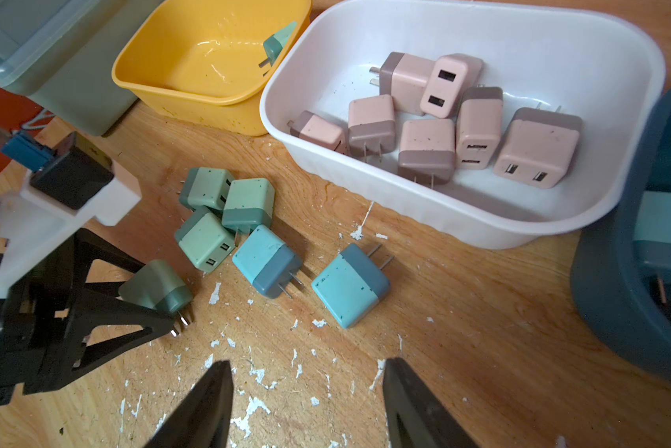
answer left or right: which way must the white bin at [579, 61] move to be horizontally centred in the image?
left
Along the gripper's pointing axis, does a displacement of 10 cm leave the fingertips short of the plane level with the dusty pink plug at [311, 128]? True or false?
true
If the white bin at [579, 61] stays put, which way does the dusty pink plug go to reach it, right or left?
right
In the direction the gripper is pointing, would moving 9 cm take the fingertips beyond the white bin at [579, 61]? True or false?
false
